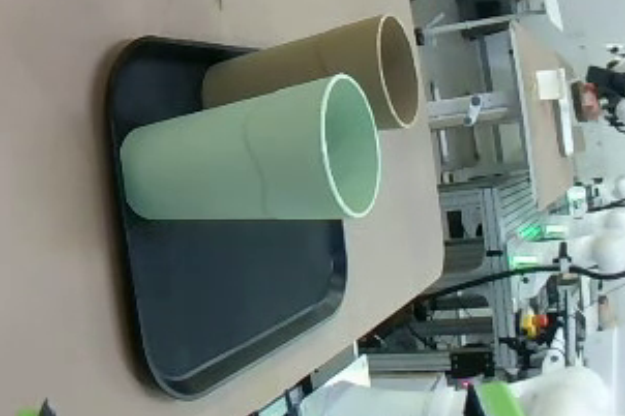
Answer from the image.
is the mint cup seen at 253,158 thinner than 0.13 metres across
Yes
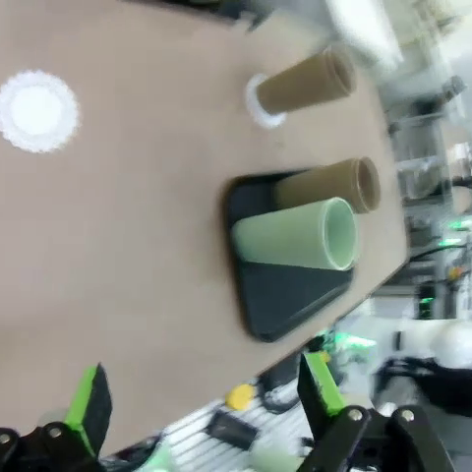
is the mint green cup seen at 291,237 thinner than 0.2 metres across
Yes
